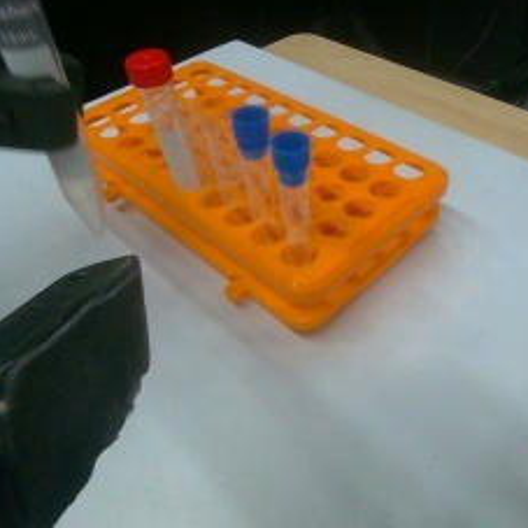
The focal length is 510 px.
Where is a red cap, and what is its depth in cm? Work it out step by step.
Pixel: (145, 63)
Endpoints: (126, 68), (170, 68)
Apparent size = 170 - 126 = 44 px
Real size ≈ 2.0 cm
Depth = focal length · real size / apparent size = 510 · 2.0 / 44 = 23.2 cm
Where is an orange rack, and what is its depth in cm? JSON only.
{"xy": [377, 184], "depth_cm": 28.8}
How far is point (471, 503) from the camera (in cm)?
20.8
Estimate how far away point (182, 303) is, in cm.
29.2
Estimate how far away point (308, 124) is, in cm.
33.2
